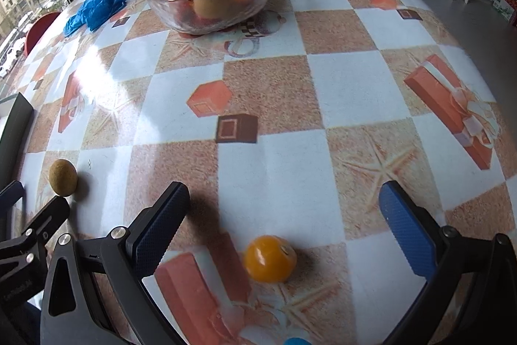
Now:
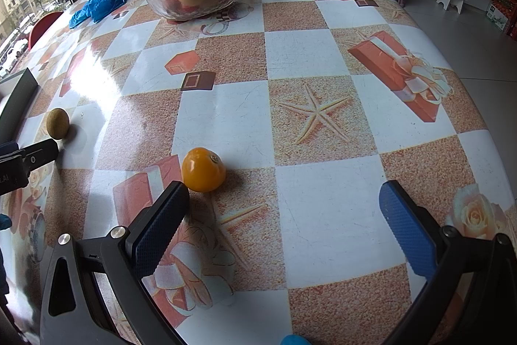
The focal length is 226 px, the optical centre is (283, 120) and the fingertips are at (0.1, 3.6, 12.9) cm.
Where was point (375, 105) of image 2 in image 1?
[439, 154]
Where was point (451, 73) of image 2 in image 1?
[496, 107]
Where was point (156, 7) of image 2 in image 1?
[166, 19]
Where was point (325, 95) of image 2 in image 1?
[389, 148]
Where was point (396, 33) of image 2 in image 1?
[447, 58]
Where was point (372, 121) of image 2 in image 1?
[437, 174]
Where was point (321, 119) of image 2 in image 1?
[388, 180]
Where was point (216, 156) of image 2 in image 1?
[285, 244]
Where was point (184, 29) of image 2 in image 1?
[203, 47]
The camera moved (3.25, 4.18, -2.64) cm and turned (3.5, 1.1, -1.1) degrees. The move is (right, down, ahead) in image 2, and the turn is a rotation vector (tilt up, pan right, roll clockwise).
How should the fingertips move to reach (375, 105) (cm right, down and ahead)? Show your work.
In image 1: (439, 154)
Lens distortion: too large to triangulate
Depth ≈ 14.2 cm
Right of the camera ≈ 6.2 cm
Down from the camera ≈ -1.0 cm
Offset = (right, down, depth) − fingertips = (6.2, -1.0, 14.2) − (0.1, 3.6, 12.9) = (6.1, -4.6, 1.3) cm
Between the fingers? no
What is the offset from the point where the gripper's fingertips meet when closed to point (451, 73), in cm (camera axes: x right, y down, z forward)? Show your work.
In image 1: (496, 107)
Lens distortion: too large to triangulate
Depth ≈ 15.9 cm
Right of the camera ≈ 15.1 cm
Down from the camera ≈ -4.2 cm
Offset = (right, down, depth) − fingertips = (15.1, -4.2, 15.9) − (0.1, 3.6, 12.9) = (15.0, -7.8, 3.0) cm
Between the fingers? no
